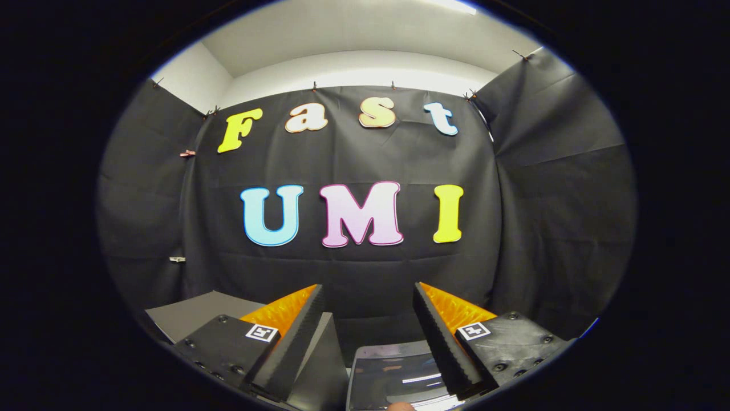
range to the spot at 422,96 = 35.5 in
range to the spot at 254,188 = 29.1 in
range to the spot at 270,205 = 29.4 in
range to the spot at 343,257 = 29.6 in
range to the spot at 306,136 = 31.5 in
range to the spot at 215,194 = 27.5 in
